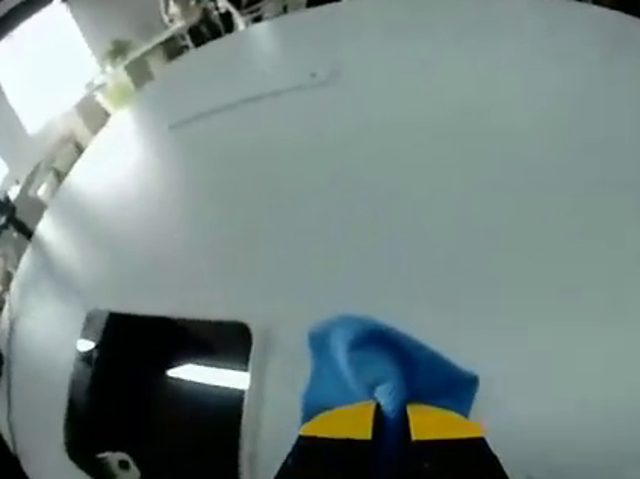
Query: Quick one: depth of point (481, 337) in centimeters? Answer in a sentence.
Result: It's 15.3 cm away.
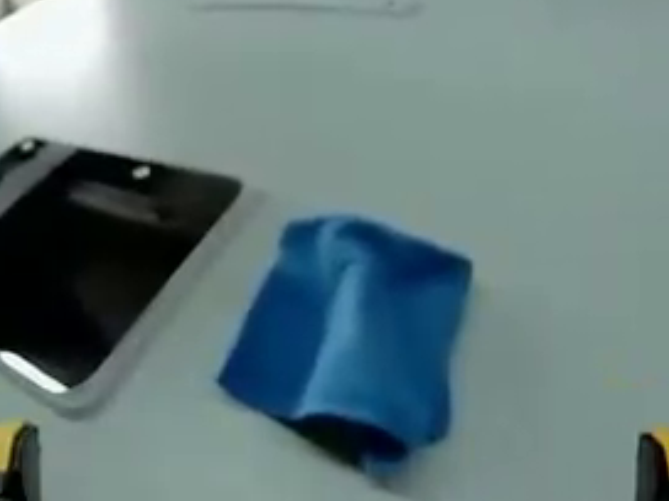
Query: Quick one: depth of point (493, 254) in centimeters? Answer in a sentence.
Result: It's 24.6 cm away.
